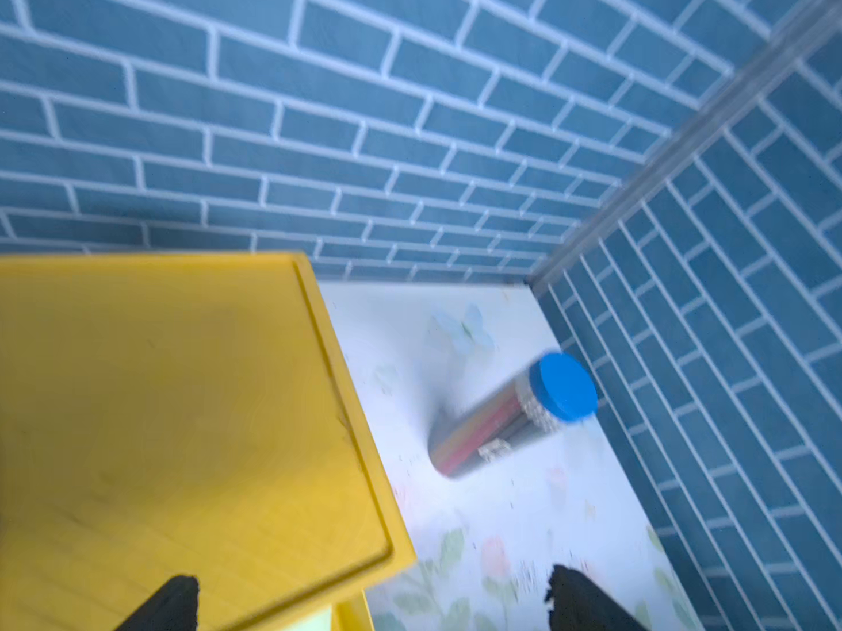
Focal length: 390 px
Question: Which would be closer to the fingertips, the yellow plastic drawer @ (161, 443) or the blue cap @ (563, 388)?
Answer: yellow plastic drawer

